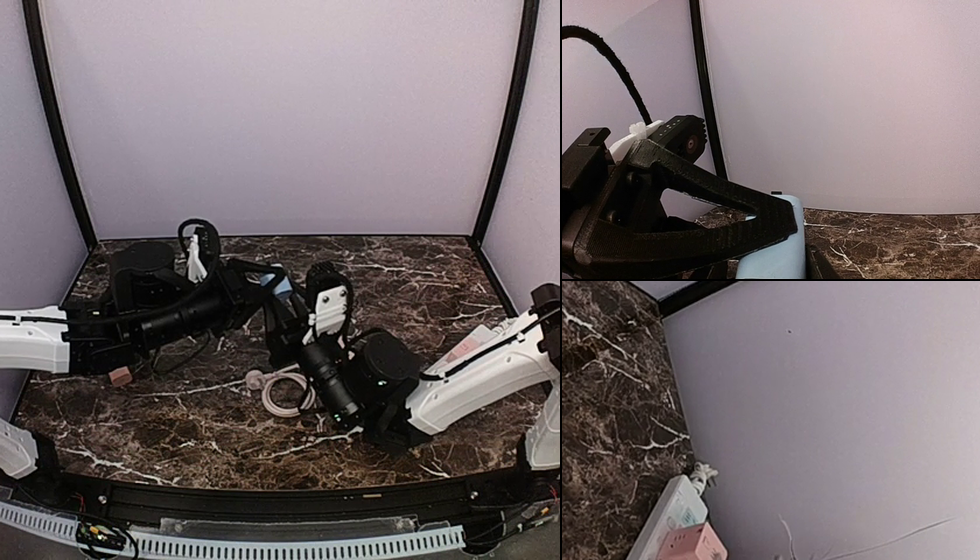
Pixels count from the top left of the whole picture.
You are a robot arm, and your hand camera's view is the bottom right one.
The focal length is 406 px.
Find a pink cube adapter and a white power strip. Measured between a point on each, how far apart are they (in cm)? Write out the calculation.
Pink cube adapter: pixel (688, 552), depth ≈ 45.4 cm
White power strip: pixel (651, 559), depth ≈ 46.3 cm
Offset in the image plane ≈ 4.9 cm
Depth offset = 46.3 − 45.4 = 0.9 cm
Distance = √(offset in the image plane² + depth offset²) = √(4.9² + 0.9²) = 5.0 cm
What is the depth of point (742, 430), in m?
0.790
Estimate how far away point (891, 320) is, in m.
0.703
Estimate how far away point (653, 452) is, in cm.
60.9
